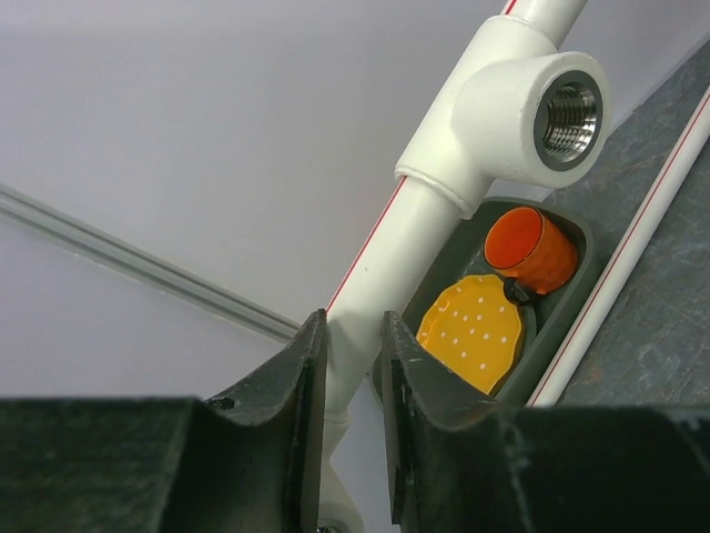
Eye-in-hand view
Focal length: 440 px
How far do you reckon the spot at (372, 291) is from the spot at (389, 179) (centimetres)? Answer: 50.2
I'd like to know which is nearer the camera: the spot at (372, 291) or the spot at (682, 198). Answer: spot at (372, 291)
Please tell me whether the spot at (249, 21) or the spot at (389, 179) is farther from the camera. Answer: spot at (389, 179)
